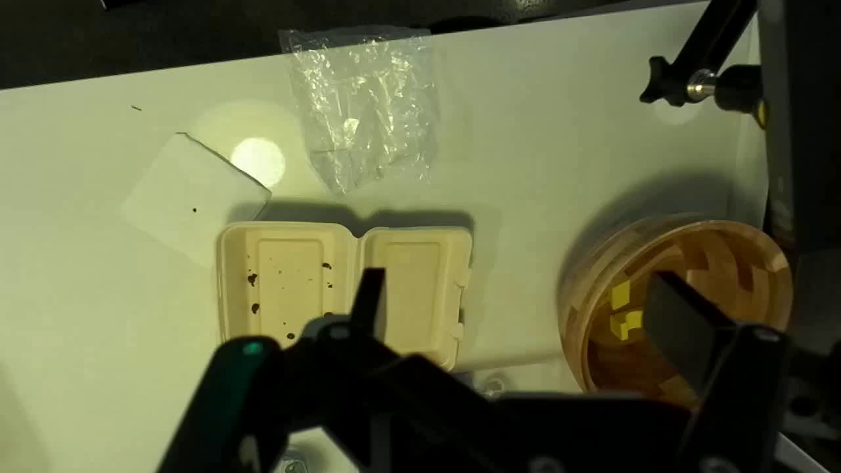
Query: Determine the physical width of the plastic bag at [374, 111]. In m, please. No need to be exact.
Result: Looks like 0.16 m.
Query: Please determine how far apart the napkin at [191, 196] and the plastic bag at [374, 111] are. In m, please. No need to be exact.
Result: They're about 0.23 m apart.
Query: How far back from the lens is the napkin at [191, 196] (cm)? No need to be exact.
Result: 56 cm, roughly.
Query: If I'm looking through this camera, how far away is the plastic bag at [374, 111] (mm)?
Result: Close to 565 mm.
